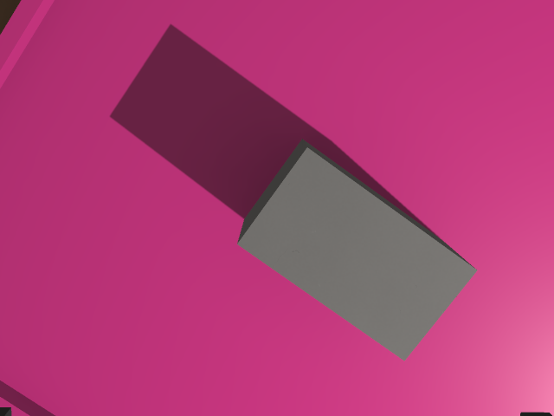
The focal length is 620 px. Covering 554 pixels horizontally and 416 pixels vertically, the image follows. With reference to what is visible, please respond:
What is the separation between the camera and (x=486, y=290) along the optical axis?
0.24 m

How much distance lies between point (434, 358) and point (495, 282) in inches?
1.51

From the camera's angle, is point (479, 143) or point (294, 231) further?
point (479, 143)

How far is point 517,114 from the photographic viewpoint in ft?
0.76

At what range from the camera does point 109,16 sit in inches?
8.87

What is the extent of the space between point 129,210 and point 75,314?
48mm

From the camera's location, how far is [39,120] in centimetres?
23.2

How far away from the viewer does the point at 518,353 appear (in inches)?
9.73

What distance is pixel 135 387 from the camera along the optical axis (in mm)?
250

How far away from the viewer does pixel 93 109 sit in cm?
23.1

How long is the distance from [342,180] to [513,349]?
111 millimetres

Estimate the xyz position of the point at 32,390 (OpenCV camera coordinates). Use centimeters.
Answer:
(-9.9, 7.4, 25.0)

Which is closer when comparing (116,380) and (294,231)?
(294,231)

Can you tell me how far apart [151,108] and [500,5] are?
0.433 feet

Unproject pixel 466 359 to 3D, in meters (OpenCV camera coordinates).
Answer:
(0.075, 0.060, 0.248)

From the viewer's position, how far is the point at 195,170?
0.771 ft
